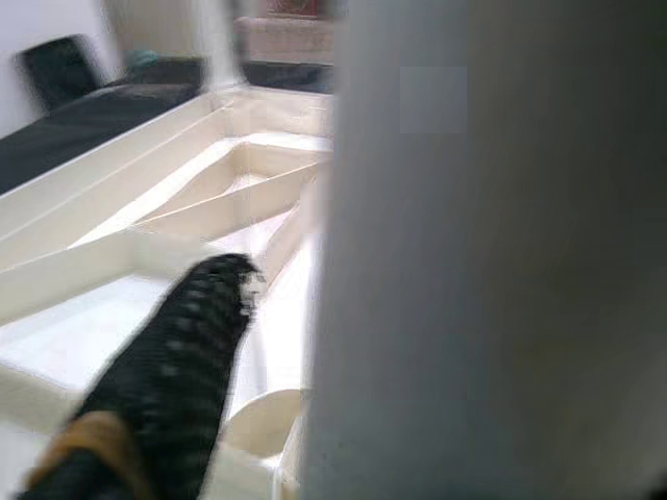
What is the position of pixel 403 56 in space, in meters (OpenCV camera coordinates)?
(0.007, -0.019, 0.042)

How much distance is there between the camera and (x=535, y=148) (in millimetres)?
41

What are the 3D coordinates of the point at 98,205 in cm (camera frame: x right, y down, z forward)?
(-18.5, -3.1, 33.2)

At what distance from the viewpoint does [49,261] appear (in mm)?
252

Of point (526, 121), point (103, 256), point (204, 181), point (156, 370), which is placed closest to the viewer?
point (526, 121)

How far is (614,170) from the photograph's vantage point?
0.129 ft

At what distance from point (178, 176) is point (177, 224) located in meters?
0.122

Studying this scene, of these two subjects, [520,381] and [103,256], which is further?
[103,256]

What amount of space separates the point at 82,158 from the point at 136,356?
0.351m

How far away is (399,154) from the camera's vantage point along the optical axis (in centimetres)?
4.4

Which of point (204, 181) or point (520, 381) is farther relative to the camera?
point (204, 181)

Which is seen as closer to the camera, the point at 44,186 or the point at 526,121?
the point at 526,121

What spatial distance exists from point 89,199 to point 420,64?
1.145ft

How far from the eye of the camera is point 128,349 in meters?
0.068

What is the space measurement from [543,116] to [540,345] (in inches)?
0.97

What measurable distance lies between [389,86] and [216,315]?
2.03 inches

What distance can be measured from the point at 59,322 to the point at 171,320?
0.744ft

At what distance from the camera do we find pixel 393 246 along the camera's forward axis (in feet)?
0.155

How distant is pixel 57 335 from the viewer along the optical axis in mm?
241

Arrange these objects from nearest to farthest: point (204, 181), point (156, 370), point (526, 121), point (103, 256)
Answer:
1. point (526, 121)
2. point (156, 370)
3. point (103, 256)
4. point (204, 181)

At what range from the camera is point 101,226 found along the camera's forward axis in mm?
325

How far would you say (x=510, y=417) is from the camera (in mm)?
50

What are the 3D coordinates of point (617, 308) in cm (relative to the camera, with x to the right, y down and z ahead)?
(2.9, 0.7, 4.3)
